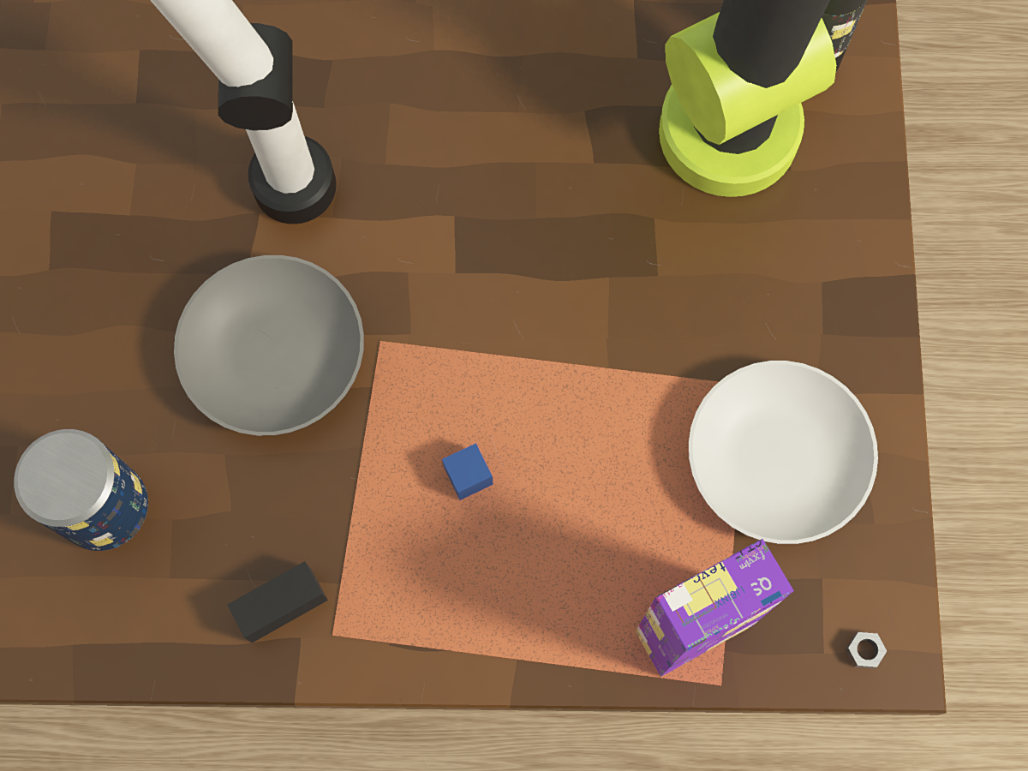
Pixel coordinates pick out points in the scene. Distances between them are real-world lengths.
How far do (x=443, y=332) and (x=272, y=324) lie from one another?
0.14m

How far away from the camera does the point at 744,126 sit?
3.715ft

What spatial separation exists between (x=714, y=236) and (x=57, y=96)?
0.59 metres

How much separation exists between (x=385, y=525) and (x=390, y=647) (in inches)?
3.81

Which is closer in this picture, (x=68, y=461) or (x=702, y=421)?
(x=68, y=461)

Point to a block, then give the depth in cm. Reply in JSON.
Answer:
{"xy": [468, 471], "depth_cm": 115.4}

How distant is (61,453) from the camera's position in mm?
1080

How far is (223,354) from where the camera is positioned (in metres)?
1.21

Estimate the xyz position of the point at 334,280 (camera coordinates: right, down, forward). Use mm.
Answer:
(-148, -86, 1200)

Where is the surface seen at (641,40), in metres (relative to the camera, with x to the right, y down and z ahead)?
(0.113, -0.306, 1.297)

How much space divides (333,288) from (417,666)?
1.035 ft

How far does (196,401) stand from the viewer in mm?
1172

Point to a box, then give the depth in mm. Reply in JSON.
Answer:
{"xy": [712, 606], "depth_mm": 965}

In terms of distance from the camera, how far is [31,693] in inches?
44.84

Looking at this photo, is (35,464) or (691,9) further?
(691,9)

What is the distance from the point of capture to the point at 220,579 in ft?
3.82

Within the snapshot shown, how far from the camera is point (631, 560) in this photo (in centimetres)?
116.4

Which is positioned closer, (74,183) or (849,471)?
(849,471)

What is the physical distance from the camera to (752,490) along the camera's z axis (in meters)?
1.18
